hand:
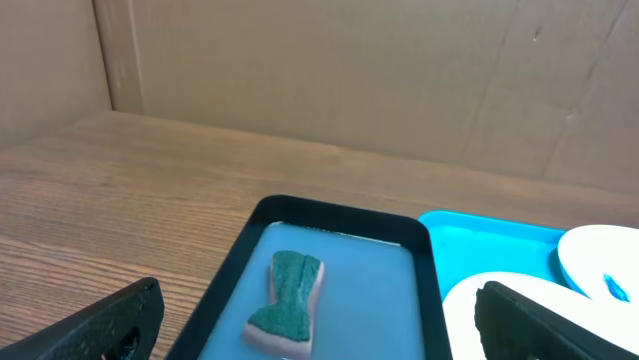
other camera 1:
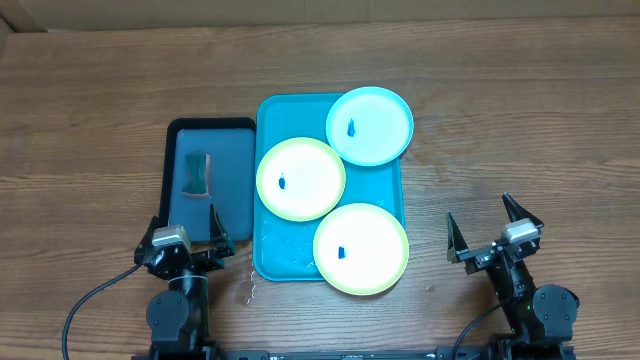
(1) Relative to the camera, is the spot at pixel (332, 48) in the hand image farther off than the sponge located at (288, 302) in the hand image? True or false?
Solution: true
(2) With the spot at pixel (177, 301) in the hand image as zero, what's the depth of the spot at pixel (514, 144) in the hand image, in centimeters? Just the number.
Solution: 28.8
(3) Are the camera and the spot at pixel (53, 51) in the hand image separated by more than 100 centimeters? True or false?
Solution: false
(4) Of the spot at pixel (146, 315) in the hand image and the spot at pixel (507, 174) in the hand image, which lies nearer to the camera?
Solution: spot at pixel (146, 315) in the hand image
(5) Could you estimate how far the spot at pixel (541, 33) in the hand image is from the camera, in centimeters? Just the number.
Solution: 49.0
